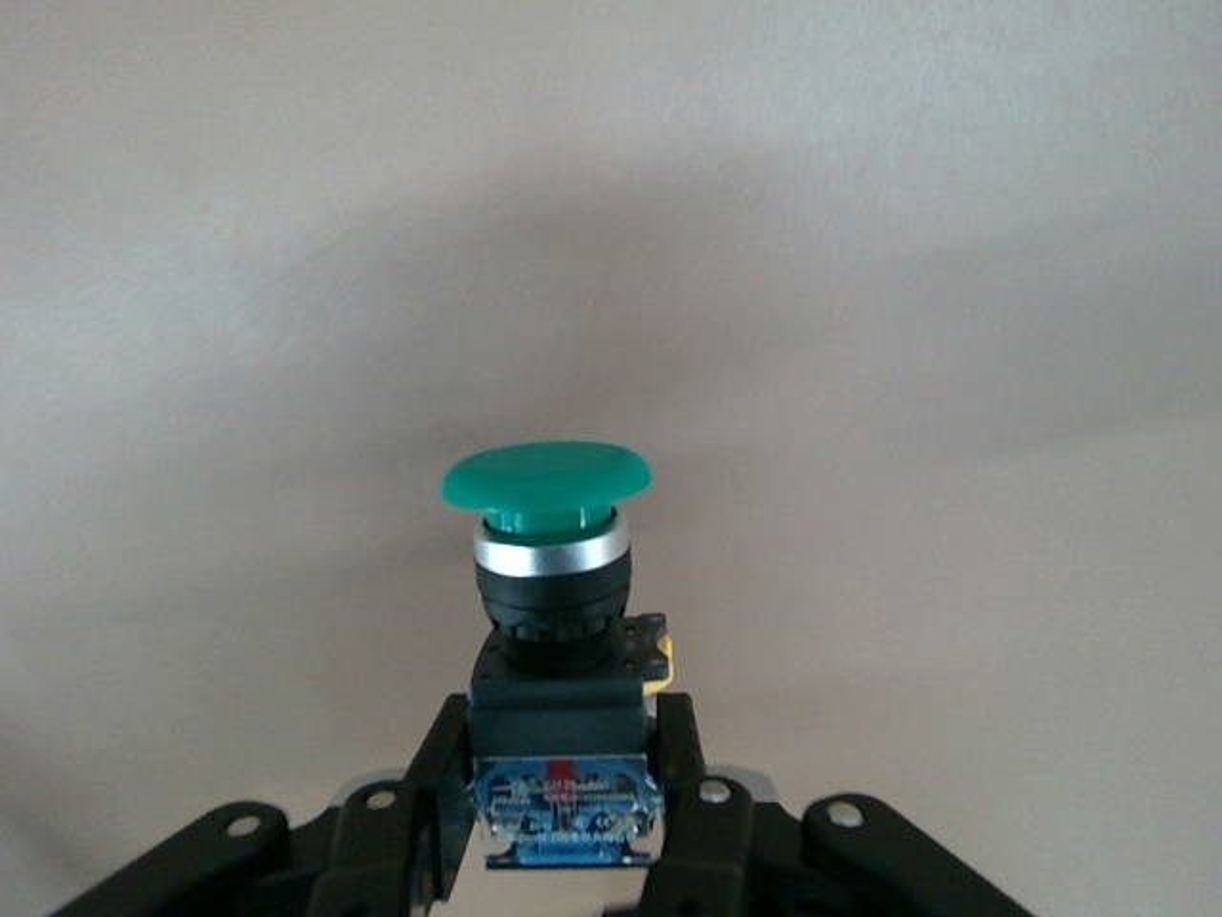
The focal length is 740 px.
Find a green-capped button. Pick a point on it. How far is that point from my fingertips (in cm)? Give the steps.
Where the fingertips would meet: pixel (567, 730), depth ≈ 16.4 cm
Green-capped button: pixel (531, 488), depth ≈ 13.7 cm
Forward = object depth − fingertip depth = 13.7 − 16.4 = -2.7 cm
Right of the fingertips ≈ -0.5 cm
Down from the fingertips ≈ -5.5 cm
Straight-line distance = √(forward² + right² + down²) = √((-2.7)² + (-0.5)² + (-5.5)²) = 6.1 cm
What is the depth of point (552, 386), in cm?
30.0
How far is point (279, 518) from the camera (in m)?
0.34
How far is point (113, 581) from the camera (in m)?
0.37
